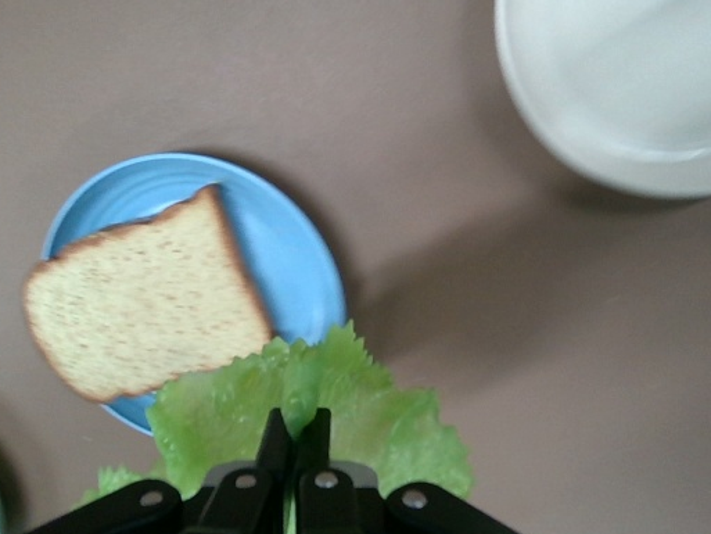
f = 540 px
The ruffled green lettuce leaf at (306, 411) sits 6 inches from the camera.
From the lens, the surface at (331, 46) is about 12 inches away.
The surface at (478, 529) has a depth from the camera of 4 inches.
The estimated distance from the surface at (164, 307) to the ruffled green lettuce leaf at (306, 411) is 8 inches.
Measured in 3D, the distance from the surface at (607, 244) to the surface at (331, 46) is 8 inches.
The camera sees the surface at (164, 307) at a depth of 13 inches.
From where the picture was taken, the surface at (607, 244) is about 13 inches away.
